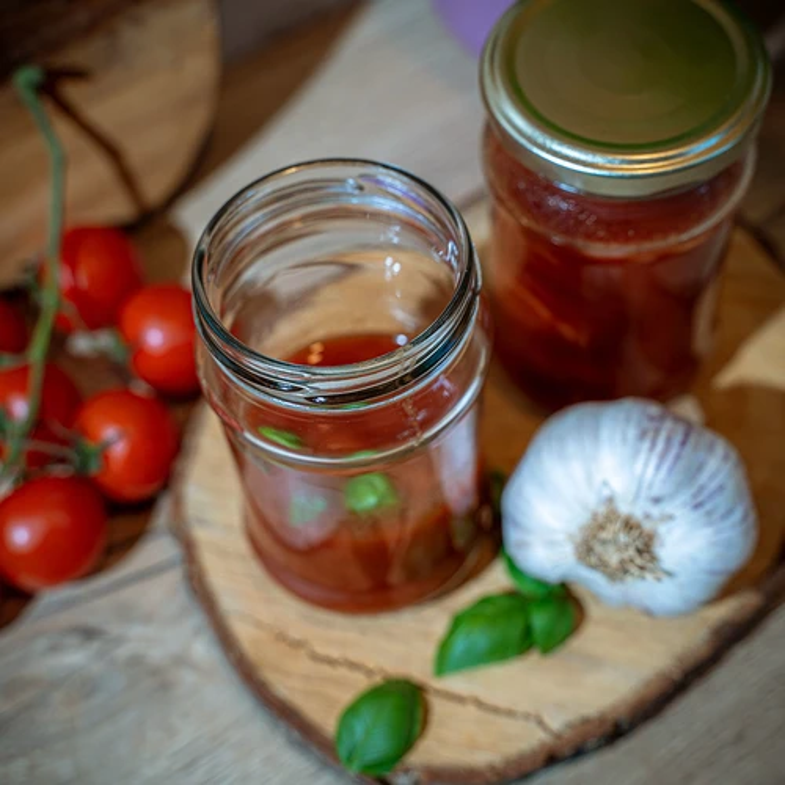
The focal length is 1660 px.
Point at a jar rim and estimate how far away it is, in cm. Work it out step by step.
Position in the image: (349, 374)
Endpoints: (195, 317), (481, 283)
Span in the image = sqrt((481 - 195)^2 + (317 - 283)^2) = 288 px
Actual span ≈ 6.0 cm
Depth = focal length * actual span / span in the image = 1660 * 6.0 / 288 = 34.6 cm
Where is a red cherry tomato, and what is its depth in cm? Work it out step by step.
Position in the image: (129, 443)
Endpoints: (112, 390), (148, 498)
Span in the image = sqrt((148 - 112)^2 + (498 - 390)^2) = 114 px
Actual span ≈ 3.1 cm
Depth = focal length * actual span / span in the image = 1660 * 3.1 / 114 = 45.1 cm
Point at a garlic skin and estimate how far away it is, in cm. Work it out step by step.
Position in the image: (631, 506)
Endpoints: (509, 481), (754, 534)
Span in the image = sqrt((754 - 509)^2 + (534 - 481)^2) = 251 px
Actual span ≈ 5.8 cm
Depth = focal length * actual span / span in the image = 1660 * 5.8 / 251 = 38.4 cm
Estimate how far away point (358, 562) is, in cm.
40.2
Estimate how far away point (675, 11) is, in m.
0.396
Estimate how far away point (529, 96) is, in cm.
38.2
